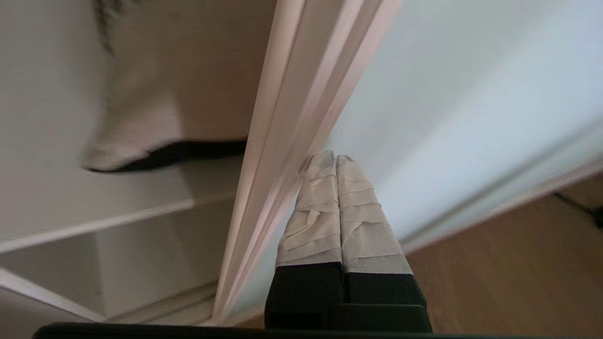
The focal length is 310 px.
range to point (538, 276) - 1220 millimeters
sensor-to-point (204, 261) distance - 795 millimeters
viewer distance to point (547, 289) - 1202 millimeters
